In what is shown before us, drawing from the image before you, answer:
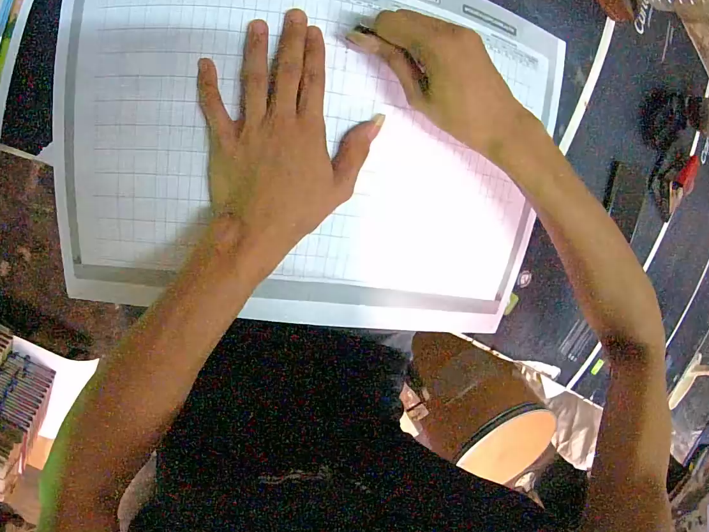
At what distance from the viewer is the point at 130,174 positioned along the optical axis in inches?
10.10

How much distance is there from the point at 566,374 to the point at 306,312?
0.423 m

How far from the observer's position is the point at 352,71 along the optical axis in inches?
10.90

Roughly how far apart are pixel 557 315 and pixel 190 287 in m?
0.428

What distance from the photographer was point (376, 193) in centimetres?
32.4

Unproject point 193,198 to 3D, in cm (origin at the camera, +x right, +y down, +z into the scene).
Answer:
(-12.1, -5.3, 27.8)

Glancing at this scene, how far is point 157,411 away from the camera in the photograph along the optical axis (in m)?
0.222

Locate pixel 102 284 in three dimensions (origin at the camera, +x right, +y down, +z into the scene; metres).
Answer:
(-0.216, 0.014, 0.288)

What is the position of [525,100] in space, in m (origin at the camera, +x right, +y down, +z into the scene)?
(0.171, -0.155, 0.325)

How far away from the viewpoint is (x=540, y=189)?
269 mm

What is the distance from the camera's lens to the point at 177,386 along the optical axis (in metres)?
0.235

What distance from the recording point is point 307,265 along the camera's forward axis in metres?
0.328

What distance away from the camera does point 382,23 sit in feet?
0.752

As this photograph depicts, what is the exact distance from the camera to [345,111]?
11.36 inches
